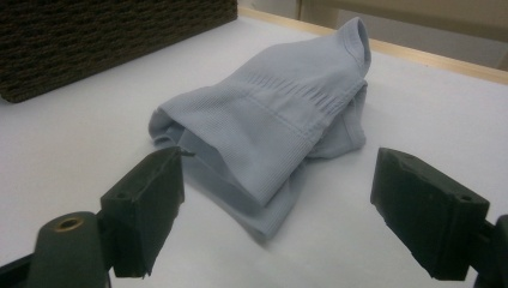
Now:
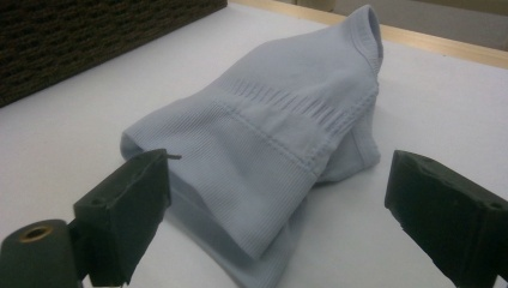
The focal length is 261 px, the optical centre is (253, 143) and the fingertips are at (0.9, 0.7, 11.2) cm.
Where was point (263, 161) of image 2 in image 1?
[270, 131]
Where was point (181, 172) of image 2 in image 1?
[205, 137]
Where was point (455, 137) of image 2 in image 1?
[432, 129]
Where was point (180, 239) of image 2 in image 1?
[199, 197]
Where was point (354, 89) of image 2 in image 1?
[344, 80]
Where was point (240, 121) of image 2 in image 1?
[252, 102]
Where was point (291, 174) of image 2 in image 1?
[292, 141]
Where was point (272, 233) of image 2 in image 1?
[277, 184]
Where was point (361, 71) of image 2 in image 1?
[350, 67]
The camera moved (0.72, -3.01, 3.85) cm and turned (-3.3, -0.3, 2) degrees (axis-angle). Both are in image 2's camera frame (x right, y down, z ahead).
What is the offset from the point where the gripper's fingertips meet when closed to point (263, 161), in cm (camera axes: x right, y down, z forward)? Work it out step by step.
Same point in image 1: (270, 131)
Lens distortion: small
Corrected for the turn = (270, 131) rotated by (3.3, 0.3, -2) degrees = (271, 115)
Shift in y = 115 - 161 = -46 px
Pixels from centre = 115 - 143 = -28 px
Depth = (focal length * move down - pixels from centre * move ahead) / shift = (261 * (-3.01) - (-28) * 3.85) / (-46) = (-785.61 - (-107.8)) / (-46) = -677.81 / (-46) = 14.7 cm
Right of the camera = (x - centre x) * depth / focal length = (263 - 253) * 14.7 / 261 = 0.6 cm
Down from the camera = (y - centre y) * depth / focal length = (161 - 143) * 14.7 / 261 = 1.0 cm
From the fingertips = (right, down, depth) - fingertips = (0.6, 1.0, 14.7) - (0.9, 0.7, 11.2) = (-0.3, 0.3, 3.5) cm
Is that point where the fingertips would close? no
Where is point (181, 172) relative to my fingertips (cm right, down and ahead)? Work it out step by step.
Same point in image 1: (205, 137)
Lens distortion: small
Corrected for the turn = (205, 137) rotated by (3.3, 0.3, -2) degrees = (206, 124)
Shift in y = 124 - 172 = -48 px
Pixels from centre = 124 - 143 = -19 px
Depth = (focal length * move down - pixels from centre * move ahead) / shift = (261 * (-3.01) - (-19) * 3.85) / (-48) = (-785.61 - (-73.15)) / (-48) = -712.46 / (-48) = 14.8 cm
Right of the camera = (x - centre x) * depth / focal length = (181 - 253) * 14.8 / 261 = -4.1 cm
Down from the camera = (y - centre y) * depth / focal length = (172 - 143) * 14.8 / 261 = 1.6 cm
From the fingertips = (right, down, depth) - fingertips = (-4.1, 1.6, 14.8) - (0.9, 0.7, 11.2) = (-5.0, 0.9, 3.6) cm
Is that point where the fingertips would close? no
